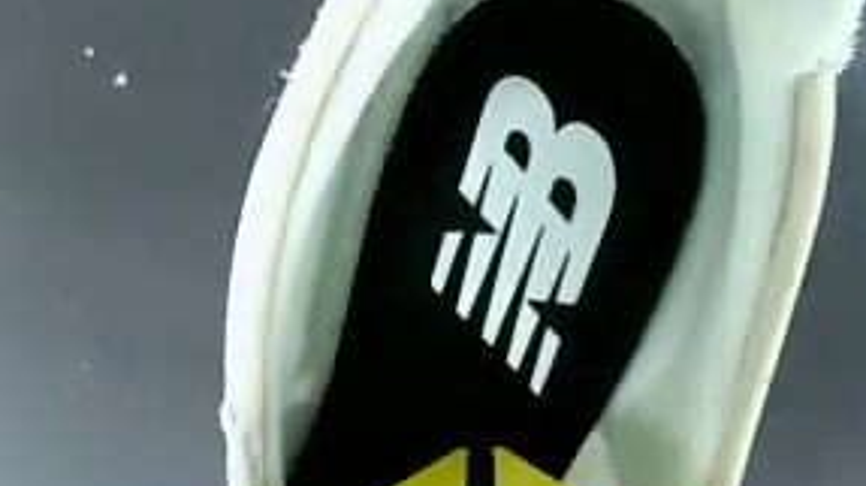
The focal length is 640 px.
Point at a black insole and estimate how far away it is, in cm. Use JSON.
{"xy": [535, 191], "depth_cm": 12.3}
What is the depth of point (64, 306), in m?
0.171
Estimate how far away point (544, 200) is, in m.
0.122
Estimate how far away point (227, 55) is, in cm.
15.6
